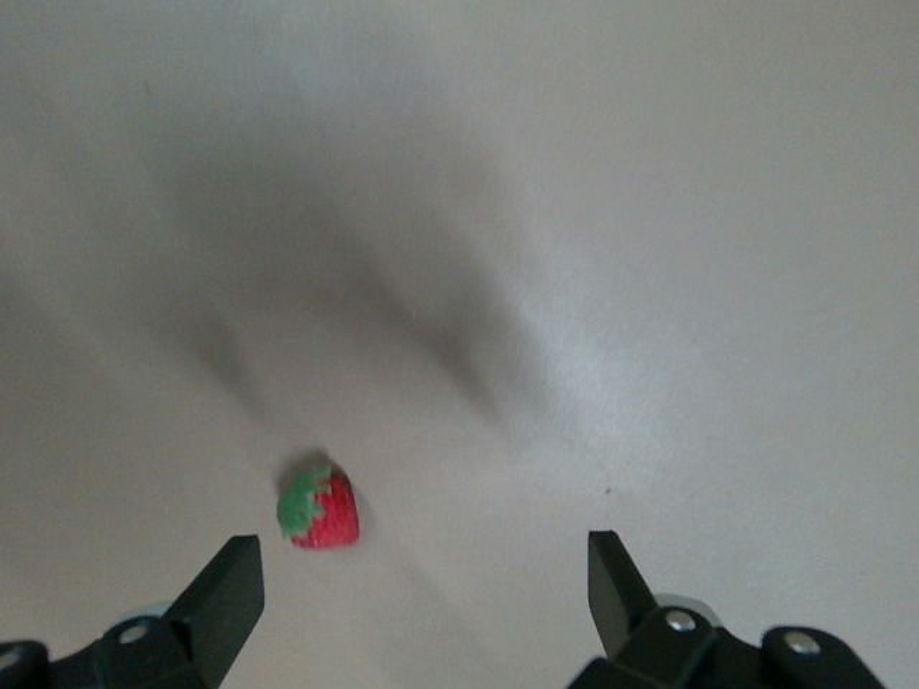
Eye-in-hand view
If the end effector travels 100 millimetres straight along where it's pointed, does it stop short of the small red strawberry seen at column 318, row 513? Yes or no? no
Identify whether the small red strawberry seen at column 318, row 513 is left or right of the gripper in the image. left
